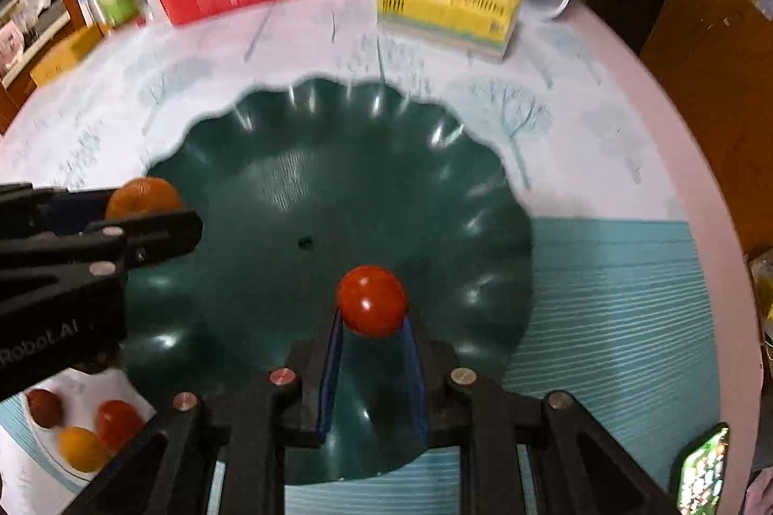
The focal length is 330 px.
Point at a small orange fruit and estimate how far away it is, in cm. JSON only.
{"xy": [143, 196], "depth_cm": 10.9}
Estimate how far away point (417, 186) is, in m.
0.188
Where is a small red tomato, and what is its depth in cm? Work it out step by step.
Pixel: (370, 296)
Edge pixels: (372, 266), (372, 337)
Size in pixels = 337 - 266 = 71 px
Actual size ~ 2.5 cm
Distance from the camera = focal length * actual size / size in pixels = 330 * 2.5 / 71 = 11.6 cm
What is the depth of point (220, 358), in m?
0.146
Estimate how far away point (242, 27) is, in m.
0.321
